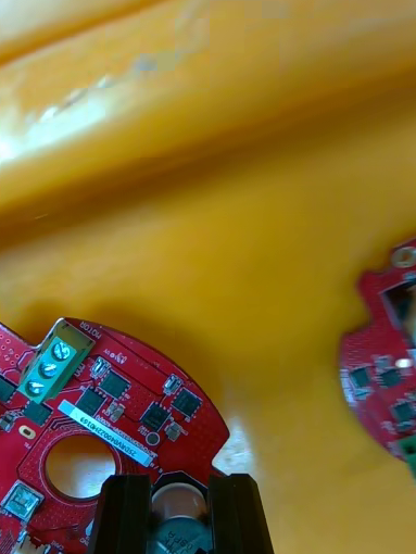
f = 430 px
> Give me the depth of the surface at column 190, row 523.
The surface at column 190, row 523 sits about 0.095 meters away.
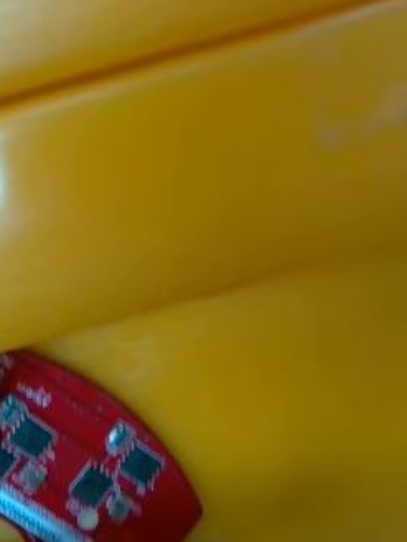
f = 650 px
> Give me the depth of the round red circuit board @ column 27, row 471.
The round red circuit board @ column 27, row 471 sits about 0.106 meters away.
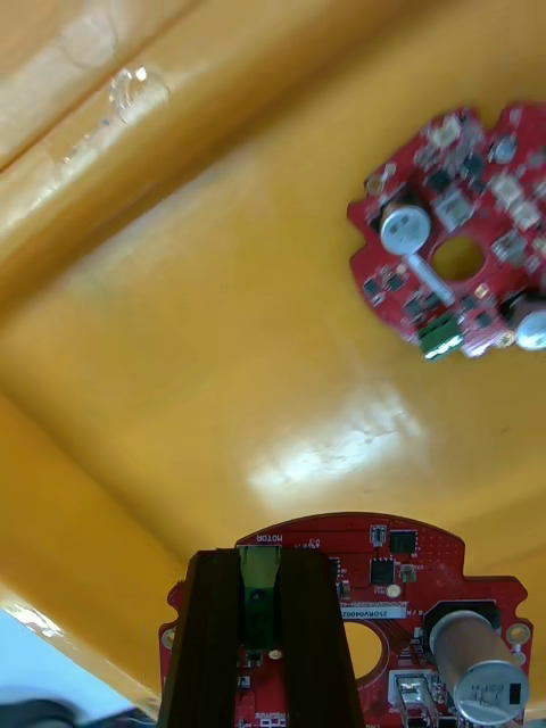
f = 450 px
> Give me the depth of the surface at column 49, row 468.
The surface at column 49, row 468 sits about 0.219 meters away.
